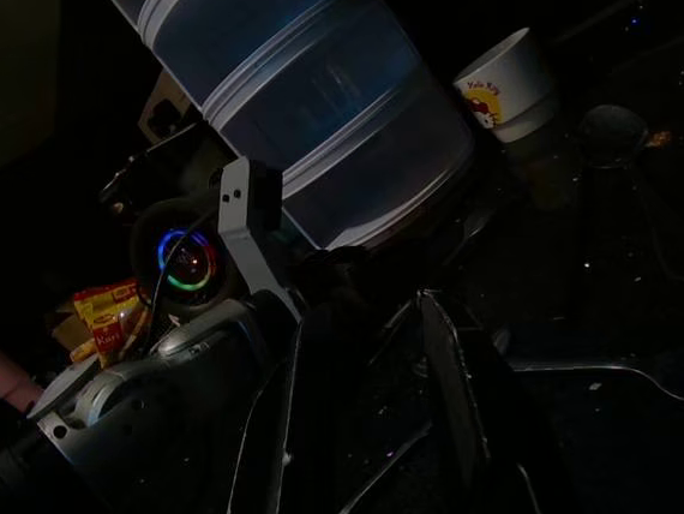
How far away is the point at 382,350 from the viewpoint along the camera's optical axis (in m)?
0.316

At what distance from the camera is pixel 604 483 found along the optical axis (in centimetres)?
15.6

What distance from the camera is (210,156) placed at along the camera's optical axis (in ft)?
2.356

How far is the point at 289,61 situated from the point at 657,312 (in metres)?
0.371

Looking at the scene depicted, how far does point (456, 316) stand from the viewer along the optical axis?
3.51 inches

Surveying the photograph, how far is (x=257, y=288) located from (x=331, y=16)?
282 mm

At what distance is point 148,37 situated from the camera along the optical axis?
0.461m

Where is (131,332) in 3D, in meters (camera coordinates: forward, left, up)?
(0.933, 0.408, -0.144)

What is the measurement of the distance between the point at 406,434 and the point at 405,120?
0.323m

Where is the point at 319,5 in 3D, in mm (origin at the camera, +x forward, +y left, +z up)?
(437, 21, 234)

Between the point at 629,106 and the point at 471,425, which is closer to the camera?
the point at 471,425

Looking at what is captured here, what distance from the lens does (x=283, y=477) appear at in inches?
2.50

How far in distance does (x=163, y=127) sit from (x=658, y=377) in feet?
3.226

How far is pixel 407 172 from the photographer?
0.486m

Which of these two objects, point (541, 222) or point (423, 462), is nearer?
point (423, 462)

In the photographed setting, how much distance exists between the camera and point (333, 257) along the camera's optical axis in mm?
341

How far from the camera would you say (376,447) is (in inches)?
9.64

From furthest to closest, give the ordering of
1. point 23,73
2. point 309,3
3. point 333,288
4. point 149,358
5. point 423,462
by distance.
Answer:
point 23,73 > point 309,3 > point 333,288 > point 149,358 > point 423,462

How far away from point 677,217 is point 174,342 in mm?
271

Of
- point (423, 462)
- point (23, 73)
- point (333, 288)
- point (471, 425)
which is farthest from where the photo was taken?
point (23, 73)

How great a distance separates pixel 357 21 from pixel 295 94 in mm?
92

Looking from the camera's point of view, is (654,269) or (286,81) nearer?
(654,269)

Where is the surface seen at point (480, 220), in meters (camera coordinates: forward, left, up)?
(0.379, -0.109, 0.030)
